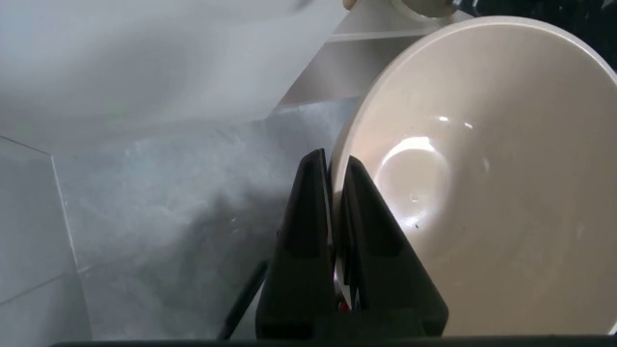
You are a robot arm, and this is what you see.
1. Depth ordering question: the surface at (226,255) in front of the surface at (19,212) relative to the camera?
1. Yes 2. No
2
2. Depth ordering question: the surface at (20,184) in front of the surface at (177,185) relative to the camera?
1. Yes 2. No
1
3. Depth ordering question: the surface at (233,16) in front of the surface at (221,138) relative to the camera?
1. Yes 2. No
1
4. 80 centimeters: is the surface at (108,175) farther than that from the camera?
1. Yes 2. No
2
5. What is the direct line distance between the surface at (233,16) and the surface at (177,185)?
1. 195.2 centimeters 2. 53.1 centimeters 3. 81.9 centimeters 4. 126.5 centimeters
2
